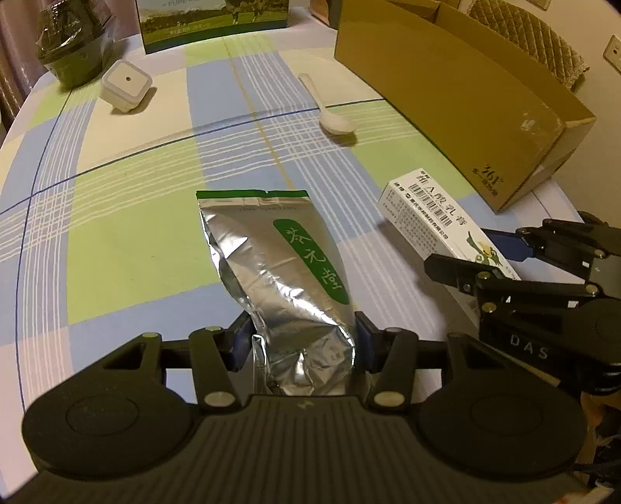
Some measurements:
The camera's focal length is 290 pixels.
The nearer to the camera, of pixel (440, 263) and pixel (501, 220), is pixel (440, 263).
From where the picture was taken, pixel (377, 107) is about 32.8 cm away.
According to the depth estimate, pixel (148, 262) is 20.1 cm from the camera.
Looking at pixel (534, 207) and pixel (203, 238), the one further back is pixel (534, 207).
